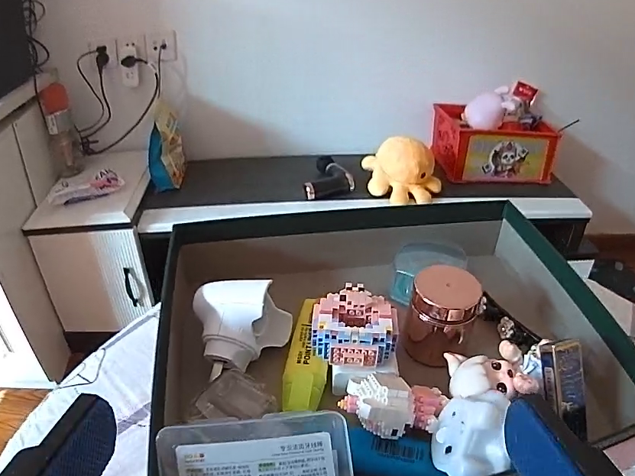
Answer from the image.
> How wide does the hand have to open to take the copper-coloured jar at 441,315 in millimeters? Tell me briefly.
About 41 millimetres, judging by the image.
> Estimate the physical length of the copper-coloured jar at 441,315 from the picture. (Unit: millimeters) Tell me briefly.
Roughly 66 millimetres at its longest.
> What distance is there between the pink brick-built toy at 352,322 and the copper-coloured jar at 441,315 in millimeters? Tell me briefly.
Looks like 54 millimetres.
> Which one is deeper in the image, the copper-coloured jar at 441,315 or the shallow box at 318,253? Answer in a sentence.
The shallow box is deeper.
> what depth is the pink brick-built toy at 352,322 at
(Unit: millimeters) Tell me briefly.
284 millimetres.
